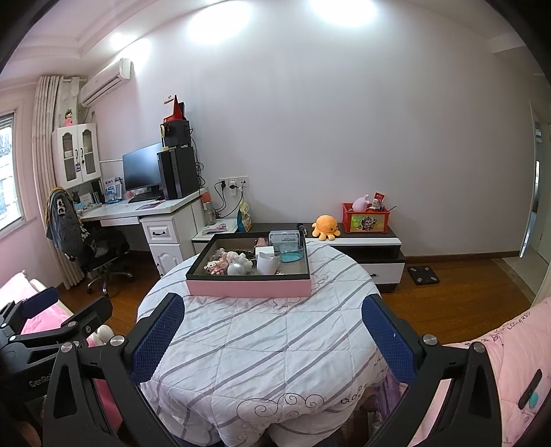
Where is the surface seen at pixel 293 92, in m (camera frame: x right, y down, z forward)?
(0.167, -1.065, 1.308)

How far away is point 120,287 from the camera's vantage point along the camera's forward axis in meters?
1.632

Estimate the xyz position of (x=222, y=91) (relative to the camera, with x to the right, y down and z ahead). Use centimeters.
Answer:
(-39.0, -114.8, 136.9)

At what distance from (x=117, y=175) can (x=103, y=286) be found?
1.196 metres

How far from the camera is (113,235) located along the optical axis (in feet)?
5.345

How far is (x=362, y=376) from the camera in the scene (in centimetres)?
25.8

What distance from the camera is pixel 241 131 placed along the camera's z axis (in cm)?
148.5

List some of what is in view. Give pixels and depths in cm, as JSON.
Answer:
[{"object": "striped white quilt", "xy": [261, 344], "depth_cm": 33.5}, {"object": "teal dish", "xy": [291, 254], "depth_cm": 60.5}, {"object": "low cabinet", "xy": [372, 247], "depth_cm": 131.8}, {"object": "white cup", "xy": [267, 263], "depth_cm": 50.7}, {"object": "pink-sided tray", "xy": [247, 288], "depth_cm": 44.9}]

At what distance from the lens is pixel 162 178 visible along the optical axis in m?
1.364

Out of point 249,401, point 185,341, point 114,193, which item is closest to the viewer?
point 249,401

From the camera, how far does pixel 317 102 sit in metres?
1.314

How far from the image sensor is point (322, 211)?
1.638 m

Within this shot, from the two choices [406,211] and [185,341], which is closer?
[185,341]

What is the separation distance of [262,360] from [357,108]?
1643 millimetres

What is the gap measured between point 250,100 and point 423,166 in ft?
4.845

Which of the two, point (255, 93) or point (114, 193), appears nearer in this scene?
point (255, 93)

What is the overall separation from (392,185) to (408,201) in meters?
0.209

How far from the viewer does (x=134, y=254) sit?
2184mm
